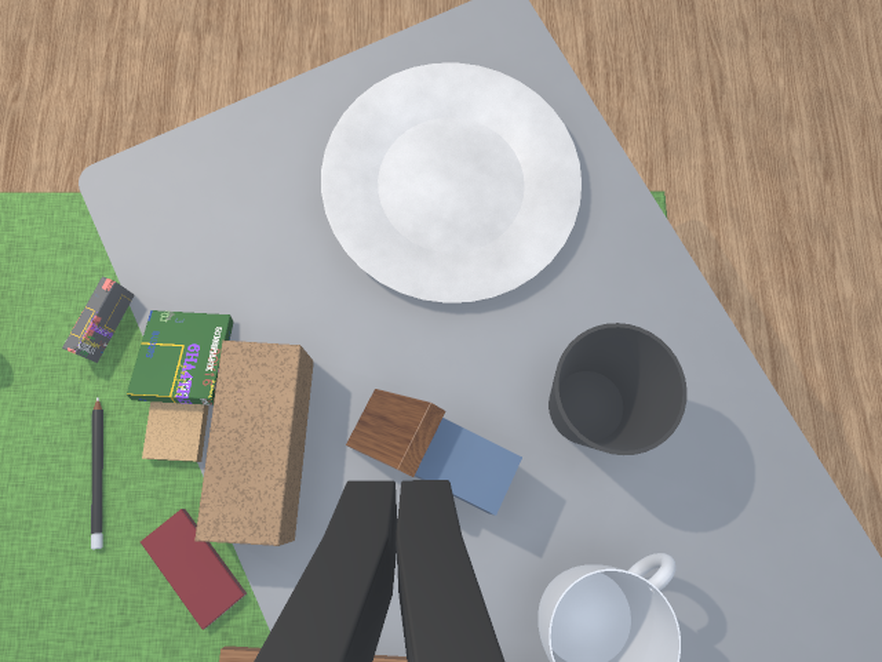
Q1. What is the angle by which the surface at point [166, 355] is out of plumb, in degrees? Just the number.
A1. 75

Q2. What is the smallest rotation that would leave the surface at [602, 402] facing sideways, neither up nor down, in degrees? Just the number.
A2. 90

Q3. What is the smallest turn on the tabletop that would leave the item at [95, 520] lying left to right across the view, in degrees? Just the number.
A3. 84

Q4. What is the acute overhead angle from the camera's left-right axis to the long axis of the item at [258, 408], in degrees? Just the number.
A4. 87

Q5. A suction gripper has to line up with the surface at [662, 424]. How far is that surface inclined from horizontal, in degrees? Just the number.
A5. 82

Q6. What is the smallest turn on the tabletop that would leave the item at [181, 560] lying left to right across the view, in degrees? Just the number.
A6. 50

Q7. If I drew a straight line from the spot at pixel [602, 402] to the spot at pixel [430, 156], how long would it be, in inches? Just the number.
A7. 10.3

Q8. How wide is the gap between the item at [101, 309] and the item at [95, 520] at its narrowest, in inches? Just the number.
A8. 1.1

